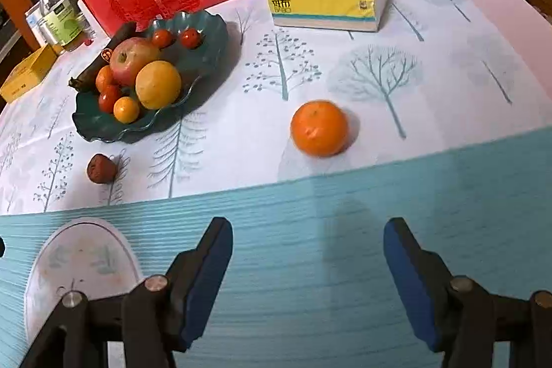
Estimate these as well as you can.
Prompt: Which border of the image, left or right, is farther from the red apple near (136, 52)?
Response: right

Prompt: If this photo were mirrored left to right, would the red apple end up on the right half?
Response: yes

